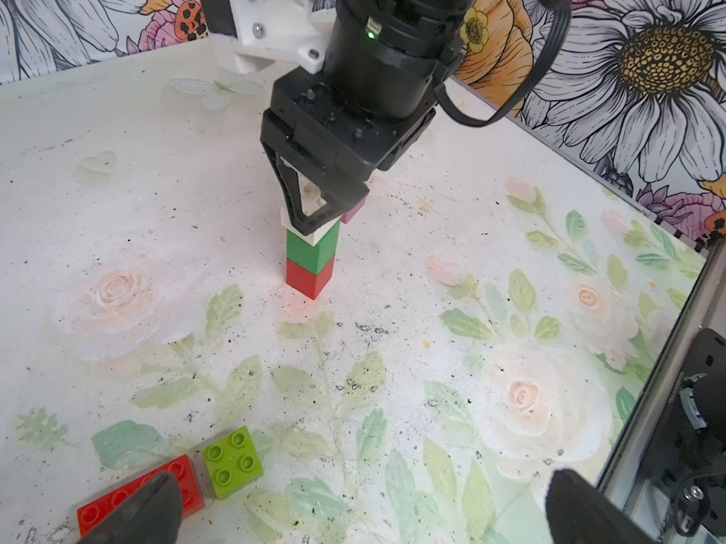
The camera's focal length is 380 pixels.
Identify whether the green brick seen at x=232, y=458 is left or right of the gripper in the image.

left

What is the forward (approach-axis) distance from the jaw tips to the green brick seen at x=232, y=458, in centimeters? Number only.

11.2

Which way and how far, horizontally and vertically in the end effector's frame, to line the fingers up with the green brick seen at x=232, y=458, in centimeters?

left: 9.0 and down: 12.4

